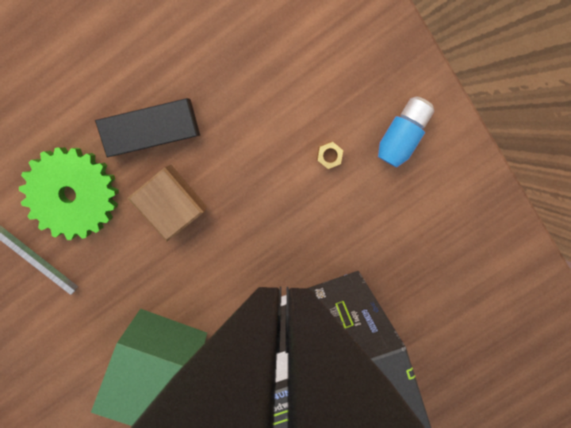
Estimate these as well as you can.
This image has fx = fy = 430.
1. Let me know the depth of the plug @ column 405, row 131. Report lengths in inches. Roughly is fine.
9 in
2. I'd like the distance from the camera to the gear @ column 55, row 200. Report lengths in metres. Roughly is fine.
0.23 m
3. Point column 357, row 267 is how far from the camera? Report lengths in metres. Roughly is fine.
0.26 m
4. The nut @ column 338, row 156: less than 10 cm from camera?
No
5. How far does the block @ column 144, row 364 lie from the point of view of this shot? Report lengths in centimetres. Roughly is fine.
22 cm
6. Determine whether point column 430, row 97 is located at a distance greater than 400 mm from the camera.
No
